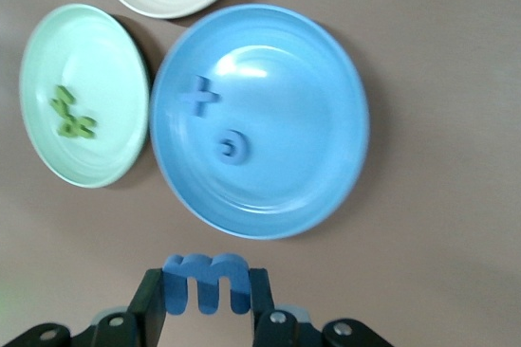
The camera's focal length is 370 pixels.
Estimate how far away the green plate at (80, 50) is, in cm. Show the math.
Actual size: about 19.8 cm
Edge pixels: (84, 5), (84, 187)
Size in the image = 187 - 5 = 182 px
Distance = focal length * actual size / size in the image = 370 * 19.8 / 182 = 40.3 cm
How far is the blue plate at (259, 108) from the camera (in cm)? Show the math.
Actual size: about 19.6 cm
Edge pixels: (260, 5), (260, 238)
Size in the image = 238 - 5 = 233 px
Distance = focal length * actual size / size in the image = 370 * 19.6 / 233 = 31.1 cm
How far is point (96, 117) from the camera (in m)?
0.42
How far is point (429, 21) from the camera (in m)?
0.26
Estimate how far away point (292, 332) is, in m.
0.11
